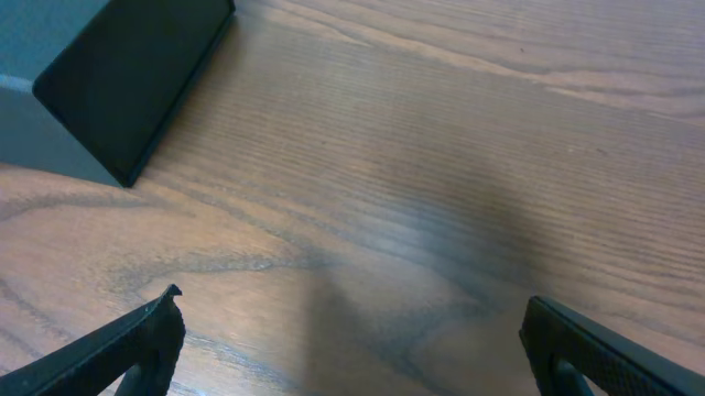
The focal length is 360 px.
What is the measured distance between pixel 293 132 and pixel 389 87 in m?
0.081

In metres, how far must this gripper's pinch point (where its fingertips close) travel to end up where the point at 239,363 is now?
0.101

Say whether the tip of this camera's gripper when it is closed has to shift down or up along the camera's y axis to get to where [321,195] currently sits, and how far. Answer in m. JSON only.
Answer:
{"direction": "up", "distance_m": 0.036}

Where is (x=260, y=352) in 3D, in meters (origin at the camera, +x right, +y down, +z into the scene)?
(-0.043, 0.076, 0.172)

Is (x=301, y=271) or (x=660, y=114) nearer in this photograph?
(x=301, y=271)

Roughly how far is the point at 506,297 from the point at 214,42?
26.3 centimetres

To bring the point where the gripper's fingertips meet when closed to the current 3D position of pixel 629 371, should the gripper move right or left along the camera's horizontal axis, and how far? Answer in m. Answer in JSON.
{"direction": "right", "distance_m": 0.048}

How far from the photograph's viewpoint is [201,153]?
22.8 centimetres

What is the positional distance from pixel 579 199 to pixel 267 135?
205 mm

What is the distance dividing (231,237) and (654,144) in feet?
0.958

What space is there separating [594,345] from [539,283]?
141 millimetres

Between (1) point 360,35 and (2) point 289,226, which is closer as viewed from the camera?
(2) point 289,226

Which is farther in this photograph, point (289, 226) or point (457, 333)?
point (289, 226)

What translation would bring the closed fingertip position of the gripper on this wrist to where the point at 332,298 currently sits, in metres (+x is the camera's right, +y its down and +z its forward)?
(-0.009, 0.019, 0.092)

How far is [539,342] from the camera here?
0.088m

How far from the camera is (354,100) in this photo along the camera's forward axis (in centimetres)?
25.6

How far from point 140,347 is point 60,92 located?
0.137 m

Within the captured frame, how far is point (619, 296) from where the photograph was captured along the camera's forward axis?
0.194 m

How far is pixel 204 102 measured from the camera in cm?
24.9

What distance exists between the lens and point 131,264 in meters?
0.190

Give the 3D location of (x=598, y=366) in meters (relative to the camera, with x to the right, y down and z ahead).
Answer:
(0.047, 0.032, 0.067)

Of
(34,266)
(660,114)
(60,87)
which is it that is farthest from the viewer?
(660,114)

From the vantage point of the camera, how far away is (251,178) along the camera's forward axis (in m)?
0.220

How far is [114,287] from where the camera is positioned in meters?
0.184

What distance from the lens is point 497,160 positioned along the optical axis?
23.6 cm

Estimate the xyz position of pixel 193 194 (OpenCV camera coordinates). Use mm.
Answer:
(-93, -1, 213)

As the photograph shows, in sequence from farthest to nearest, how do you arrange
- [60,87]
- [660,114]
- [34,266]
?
[660,114]
[34,266]
[60,87]
